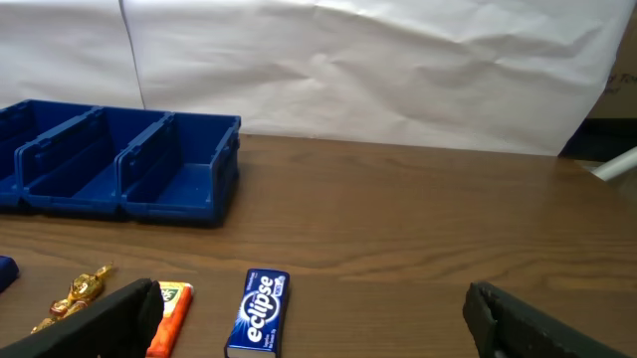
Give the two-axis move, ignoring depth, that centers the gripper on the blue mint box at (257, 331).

Left 1.8 in; down 5.4 in

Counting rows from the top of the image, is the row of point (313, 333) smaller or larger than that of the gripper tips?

Larger

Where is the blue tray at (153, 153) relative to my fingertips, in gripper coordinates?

Left 8.0 in; down 3.2 in; forward 11.2 in

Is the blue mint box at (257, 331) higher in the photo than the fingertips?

No

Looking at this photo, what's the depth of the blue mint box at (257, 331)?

About 9.4 in

